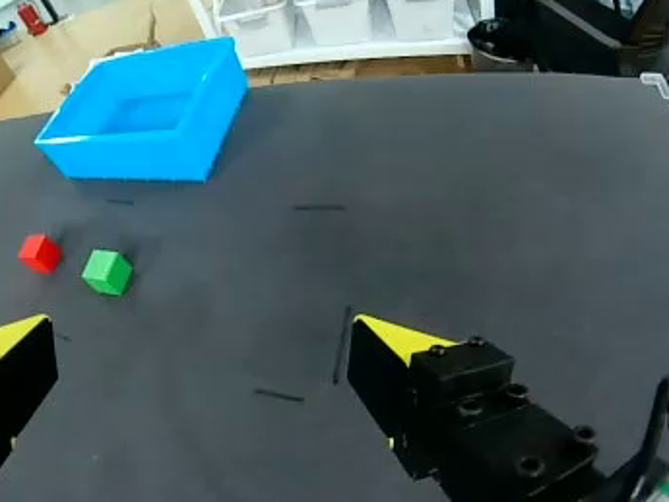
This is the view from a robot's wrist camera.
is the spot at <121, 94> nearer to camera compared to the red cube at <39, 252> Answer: no
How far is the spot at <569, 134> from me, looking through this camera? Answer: about 33.7 cm
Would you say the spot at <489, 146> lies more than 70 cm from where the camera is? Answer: no
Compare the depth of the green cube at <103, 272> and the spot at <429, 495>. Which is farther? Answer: the green cube at <103, 272>
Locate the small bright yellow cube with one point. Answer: can't see any small bright yellow cube
